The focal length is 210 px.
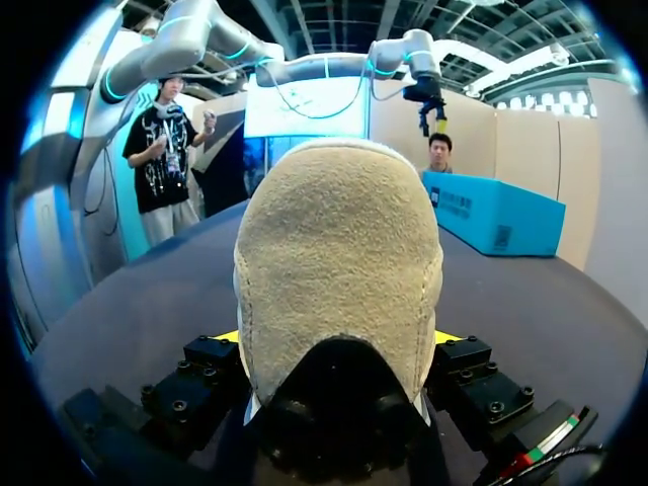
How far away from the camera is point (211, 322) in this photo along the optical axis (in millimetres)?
159

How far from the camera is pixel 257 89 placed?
4.539 ft

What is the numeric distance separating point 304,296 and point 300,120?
73.43 inches

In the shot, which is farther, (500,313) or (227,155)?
(227,155)

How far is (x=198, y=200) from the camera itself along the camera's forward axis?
6.389 feet

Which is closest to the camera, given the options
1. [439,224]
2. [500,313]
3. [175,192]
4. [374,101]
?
[500,313]

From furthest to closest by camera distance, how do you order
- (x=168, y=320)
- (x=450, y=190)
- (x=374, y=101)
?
1. (x=374, y=101)
2. (x=450, y=190)
3. (x=168, y=320)

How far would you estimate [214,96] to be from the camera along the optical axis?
8.656 ft

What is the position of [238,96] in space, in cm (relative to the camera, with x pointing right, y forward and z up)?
(-119.2, 184.7, 181.2)

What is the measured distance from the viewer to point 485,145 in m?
1.677

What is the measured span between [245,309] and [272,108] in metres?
1.941

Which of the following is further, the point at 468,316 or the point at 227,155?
the point at 227,155

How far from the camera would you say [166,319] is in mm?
147

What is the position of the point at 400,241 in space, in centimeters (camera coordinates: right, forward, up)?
(1.9, 6.3, 0.2)

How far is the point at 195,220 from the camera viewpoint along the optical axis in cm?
117.7

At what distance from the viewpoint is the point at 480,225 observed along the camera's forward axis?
34.6cm

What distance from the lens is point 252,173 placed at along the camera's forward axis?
6.435 feet

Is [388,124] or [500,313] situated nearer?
[500,313]

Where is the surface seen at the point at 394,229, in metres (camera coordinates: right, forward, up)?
(0.017, 0.062, 0.006)

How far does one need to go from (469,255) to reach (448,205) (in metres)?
0.191

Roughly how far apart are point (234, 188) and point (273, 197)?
221.3 cm

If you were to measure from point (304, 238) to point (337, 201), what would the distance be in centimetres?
1.4

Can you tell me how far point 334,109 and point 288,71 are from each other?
1.197 meters
